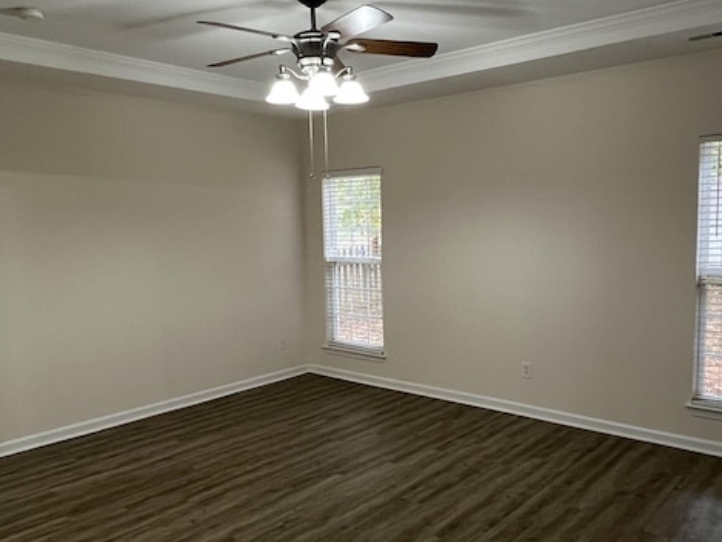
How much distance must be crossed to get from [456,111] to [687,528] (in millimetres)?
3513

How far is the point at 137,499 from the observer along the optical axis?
148 inches

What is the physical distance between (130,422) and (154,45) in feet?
9.71

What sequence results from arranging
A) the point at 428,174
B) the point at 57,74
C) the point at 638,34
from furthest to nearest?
the point at 428,174 → the point at 57,74 → the point at 638,34

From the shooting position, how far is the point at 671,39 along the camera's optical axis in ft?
11.9

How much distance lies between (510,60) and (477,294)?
6.33ft

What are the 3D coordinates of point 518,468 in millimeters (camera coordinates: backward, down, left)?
(-3948, 1279, -1018)

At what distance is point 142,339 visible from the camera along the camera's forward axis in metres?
5.35

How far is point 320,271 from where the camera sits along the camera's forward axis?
6562 mm

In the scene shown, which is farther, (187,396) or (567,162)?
(187,396)

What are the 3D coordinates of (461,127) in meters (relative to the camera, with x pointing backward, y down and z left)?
(-5.19, -1.21, -0.85)

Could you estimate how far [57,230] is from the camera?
15.8 feet

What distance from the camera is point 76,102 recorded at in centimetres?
488

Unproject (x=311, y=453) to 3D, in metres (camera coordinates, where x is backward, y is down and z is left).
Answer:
(-4.38, 1.28, 0.34)

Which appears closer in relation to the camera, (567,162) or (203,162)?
(567,162)

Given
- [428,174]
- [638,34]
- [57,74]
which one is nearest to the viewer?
[638,34]

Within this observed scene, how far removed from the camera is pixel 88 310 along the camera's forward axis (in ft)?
16.4

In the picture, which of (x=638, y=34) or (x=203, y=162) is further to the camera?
(x=203, y=162)

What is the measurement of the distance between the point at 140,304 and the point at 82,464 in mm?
1423

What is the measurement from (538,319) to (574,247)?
0.65 metres

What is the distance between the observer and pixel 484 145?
16.6 ft

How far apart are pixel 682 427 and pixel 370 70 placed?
3511 mm

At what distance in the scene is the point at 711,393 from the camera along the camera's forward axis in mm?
4054
